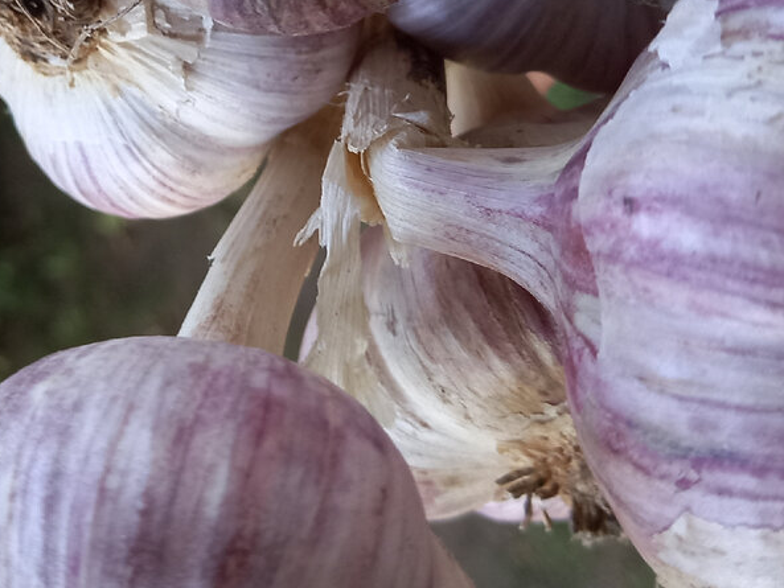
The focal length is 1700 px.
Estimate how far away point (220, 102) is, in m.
0.145
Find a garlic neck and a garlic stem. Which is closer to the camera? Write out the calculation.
Garlic neck: at (481, 206), depth ~ 12.9 cm
Garlic stem: at (267, 246), depth ~ 15.3 cm
Depths: 12.9 < 15.3
Closer to the camera: garlic neck
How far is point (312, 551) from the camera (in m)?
0.115
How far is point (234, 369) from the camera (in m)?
0.122
